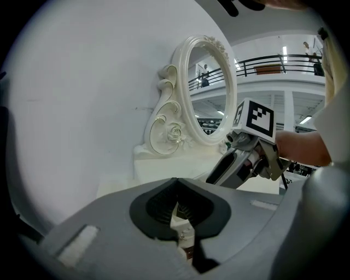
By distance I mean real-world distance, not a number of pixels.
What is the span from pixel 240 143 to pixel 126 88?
13.12 inches

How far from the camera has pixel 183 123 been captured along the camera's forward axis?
1.004 feet

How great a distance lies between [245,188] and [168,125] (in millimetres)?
426

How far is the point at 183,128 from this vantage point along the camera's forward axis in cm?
31.4

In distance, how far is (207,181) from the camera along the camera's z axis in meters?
0.17

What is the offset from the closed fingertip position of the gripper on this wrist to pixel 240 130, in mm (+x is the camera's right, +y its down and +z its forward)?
(102, -66, 10)

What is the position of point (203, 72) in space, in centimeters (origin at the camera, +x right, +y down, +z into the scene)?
(110.1, -262.2, 267.7)

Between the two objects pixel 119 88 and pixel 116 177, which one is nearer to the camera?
pixel 119 88

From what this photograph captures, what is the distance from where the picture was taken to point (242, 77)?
1793 mm

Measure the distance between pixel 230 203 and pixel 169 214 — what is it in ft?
0.24

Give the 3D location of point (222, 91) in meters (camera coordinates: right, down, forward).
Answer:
(1.651, -1.652, 2.497)

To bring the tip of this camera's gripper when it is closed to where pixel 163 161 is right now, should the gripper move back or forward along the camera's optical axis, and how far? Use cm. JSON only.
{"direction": "forward", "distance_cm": 15.8}

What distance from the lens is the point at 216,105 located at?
3882mm

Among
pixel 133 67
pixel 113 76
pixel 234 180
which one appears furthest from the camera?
pixel 133 67

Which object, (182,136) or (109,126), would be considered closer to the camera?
(109,126)

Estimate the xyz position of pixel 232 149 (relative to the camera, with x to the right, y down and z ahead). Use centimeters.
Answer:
(13.3, 2.8, 17.3)

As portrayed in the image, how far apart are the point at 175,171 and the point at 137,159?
0.398ft

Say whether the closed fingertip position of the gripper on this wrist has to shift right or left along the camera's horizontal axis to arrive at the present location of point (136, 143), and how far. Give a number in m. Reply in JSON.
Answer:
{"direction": "left", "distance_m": 0.140}

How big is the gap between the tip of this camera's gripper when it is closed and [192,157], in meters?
0.25

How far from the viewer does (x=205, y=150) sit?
0.41 metres

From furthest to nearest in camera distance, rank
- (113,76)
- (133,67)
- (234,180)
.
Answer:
(133,67) → (113,76) → (234,180)

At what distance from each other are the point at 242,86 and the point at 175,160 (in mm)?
3073

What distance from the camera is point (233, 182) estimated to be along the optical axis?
0.366ft

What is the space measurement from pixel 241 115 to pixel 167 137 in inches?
8.14

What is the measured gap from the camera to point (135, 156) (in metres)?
0.24

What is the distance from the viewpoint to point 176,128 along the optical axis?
0.28m

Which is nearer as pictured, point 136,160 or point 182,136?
point 136,160
